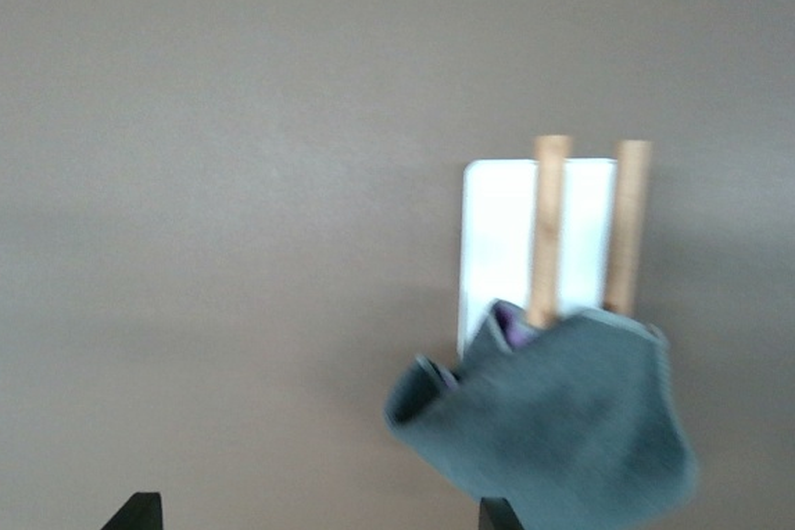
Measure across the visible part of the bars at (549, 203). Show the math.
Physical size: about 8.7 cm
Opposite edges: (544, 325), (552, 135)
Size in pixels = sqrt((552 - 544)^2 + (325 - 135)^2) = 190 px
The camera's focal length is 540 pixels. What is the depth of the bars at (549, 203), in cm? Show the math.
Depth = focal length * physical size / size in pixels = 540 * 8.7 / 190 = 24.7 cm
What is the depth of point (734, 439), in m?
0.377
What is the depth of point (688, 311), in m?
0.365
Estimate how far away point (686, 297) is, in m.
0.364
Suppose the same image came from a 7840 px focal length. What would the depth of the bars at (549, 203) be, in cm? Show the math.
Depth = focal length * physical size / size in pixels = 7840 * 8.7 / 190 = 359.0 cm
